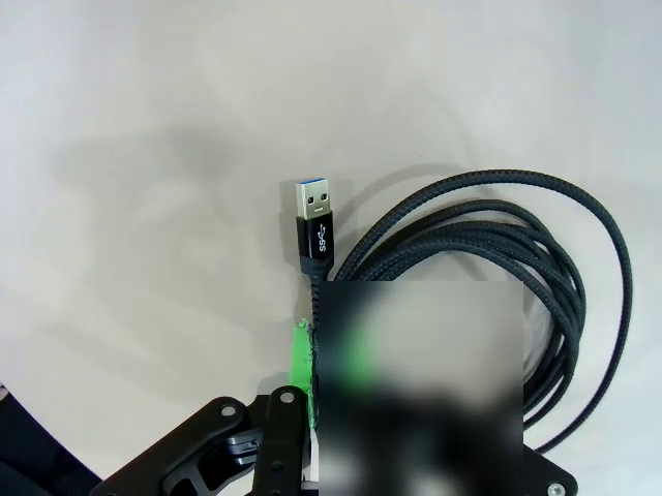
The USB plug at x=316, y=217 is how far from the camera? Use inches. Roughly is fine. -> roughly 5 in
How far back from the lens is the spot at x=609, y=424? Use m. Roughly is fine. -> roughly 0.20 m
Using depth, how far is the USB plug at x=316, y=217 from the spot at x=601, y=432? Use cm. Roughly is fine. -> roughly 26 cm
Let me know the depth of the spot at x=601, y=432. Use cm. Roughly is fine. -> roughly 20 cm
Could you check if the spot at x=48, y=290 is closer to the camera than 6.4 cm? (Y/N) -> N
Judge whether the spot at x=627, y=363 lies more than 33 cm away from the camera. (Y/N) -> N
